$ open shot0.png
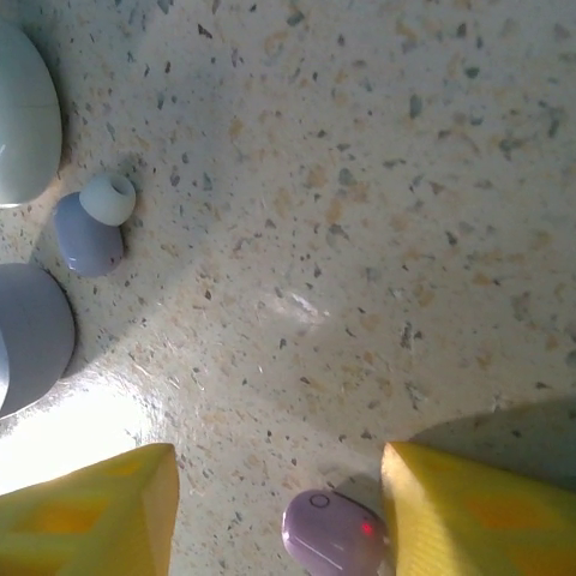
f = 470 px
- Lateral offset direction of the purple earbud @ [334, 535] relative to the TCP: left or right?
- Hmm, right.
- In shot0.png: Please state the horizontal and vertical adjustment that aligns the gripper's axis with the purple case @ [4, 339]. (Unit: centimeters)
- Roughly 7.6 centimeters left and 0.3 centimeters up.
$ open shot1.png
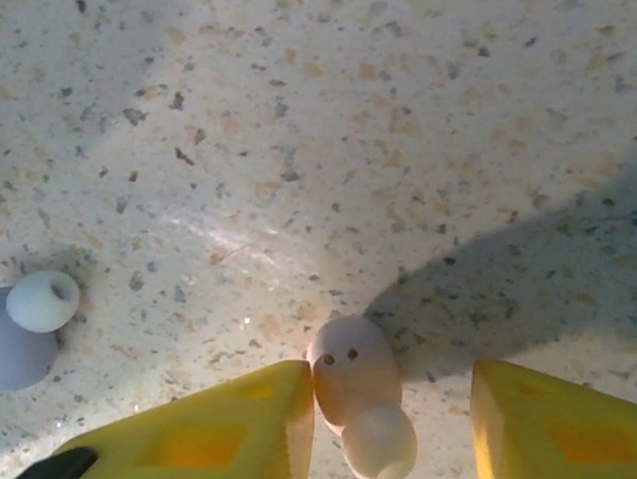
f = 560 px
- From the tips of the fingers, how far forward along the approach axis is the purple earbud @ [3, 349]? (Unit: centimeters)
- 1.5 centimeters.
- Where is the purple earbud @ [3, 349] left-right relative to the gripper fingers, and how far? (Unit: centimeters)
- About 7.6 centimeters left.
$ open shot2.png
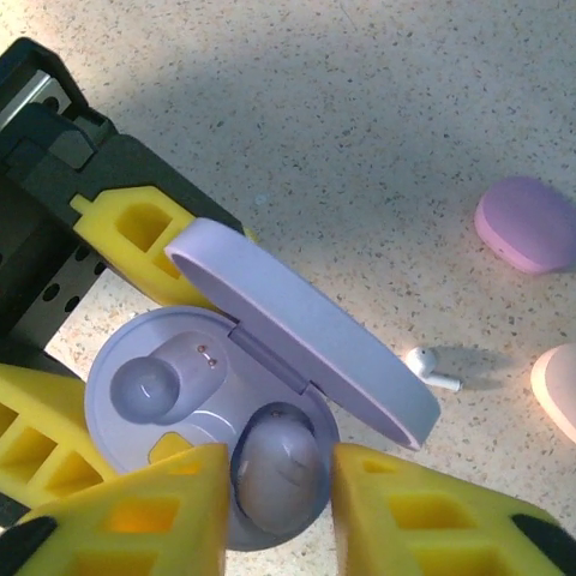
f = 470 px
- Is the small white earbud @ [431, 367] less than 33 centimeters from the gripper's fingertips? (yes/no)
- Yes.
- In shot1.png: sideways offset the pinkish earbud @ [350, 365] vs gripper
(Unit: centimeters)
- Estimate: 0.7 centimeters left.
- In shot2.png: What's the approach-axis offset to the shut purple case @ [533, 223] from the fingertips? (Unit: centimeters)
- Around 17.4 centimeters forward.
